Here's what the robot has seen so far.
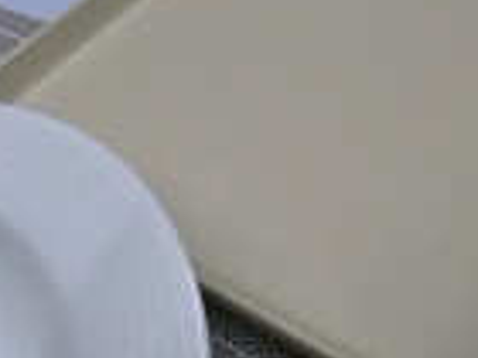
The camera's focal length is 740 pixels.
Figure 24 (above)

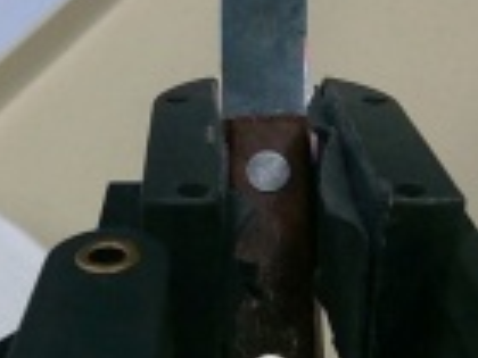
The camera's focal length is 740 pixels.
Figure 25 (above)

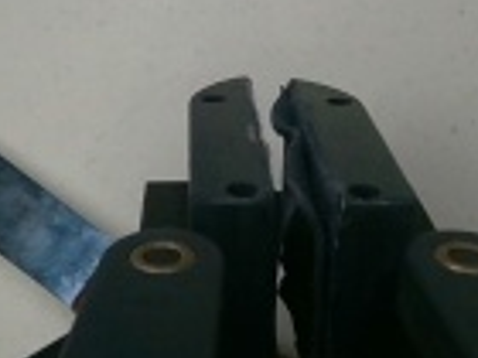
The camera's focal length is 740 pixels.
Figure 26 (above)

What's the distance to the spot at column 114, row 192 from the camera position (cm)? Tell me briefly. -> Roughly 13.1 centimetres from the viewpoint.
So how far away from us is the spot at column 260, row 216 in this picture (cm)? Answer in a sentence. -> It's about 8.2 centimetres away.
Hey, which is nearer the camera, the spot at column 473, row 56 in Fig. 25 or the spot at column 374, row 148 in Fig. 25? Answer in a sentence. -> The spot at column 374, row 148 in Fig. 25 is the nearer one.
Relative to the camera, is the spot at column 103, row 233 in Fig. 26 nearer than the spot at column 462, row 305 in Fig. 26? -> no
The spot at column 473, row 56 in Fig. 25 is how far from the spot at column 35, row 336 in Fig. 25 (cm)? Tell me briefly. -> Estimated: 19.6 centimetres.
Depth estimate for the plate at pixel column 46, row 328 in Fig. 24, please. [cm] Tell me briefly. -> About 16.3 centimetres.
